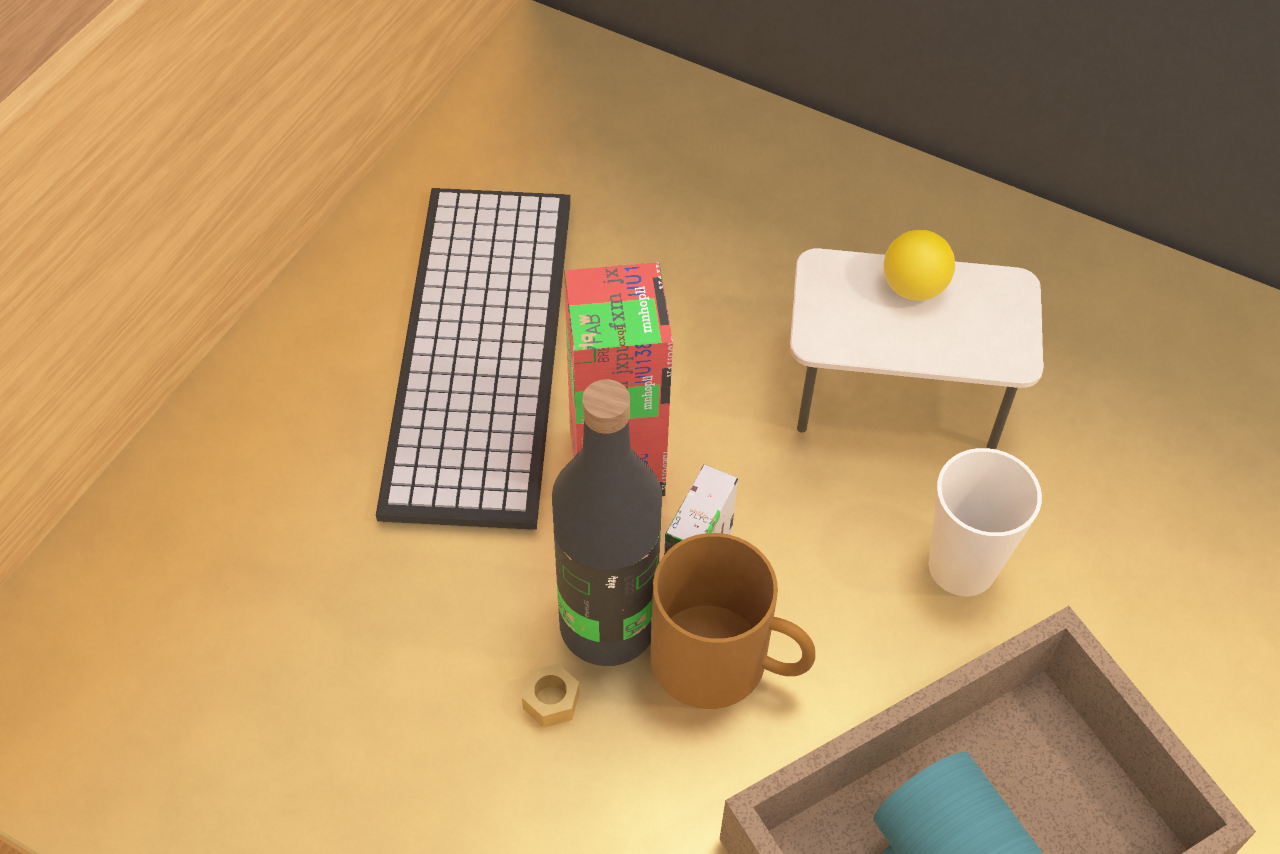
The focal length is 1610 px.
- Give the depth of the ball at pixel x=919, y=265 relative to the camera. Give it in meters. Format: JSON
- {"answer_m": 1.26}
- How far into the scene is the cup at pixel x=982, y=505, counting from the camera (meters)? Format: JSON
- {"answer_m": 1.26}
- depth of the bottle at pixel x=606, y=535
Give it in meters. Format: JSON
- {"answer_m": 1.08}
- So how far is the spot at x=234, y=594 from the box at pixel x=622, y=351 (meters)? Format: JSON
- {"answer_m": 0.38}
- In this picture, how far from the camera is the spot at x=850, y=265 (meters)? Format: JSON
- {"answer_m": 1.32}
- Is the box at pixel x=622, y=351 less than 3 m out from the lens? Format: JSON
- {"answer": true}
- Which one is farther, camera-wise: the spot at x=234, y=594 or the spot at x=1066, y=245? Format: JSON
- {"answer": "spot at x=1066, y=245"}
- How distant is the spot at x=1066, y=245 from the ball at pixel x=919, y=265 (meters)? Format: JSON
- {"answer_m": 0.29}
